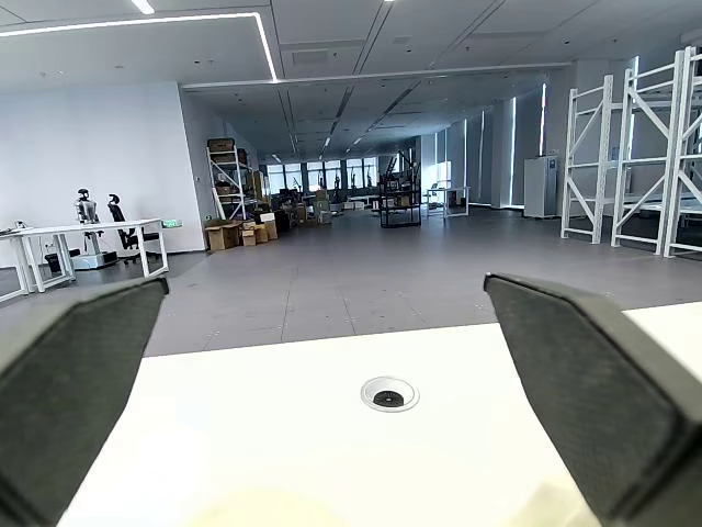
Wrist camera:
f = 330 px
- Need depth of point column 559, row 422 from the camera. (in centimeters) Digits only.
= 6.7
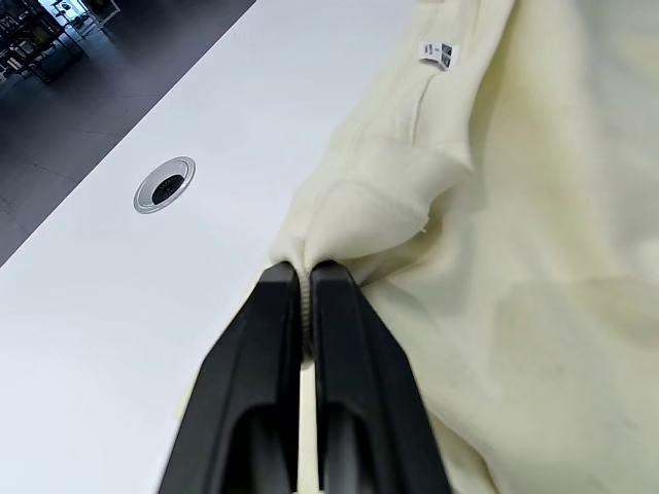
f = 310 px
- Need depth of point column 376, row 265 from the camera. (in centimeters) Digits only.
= 10.3
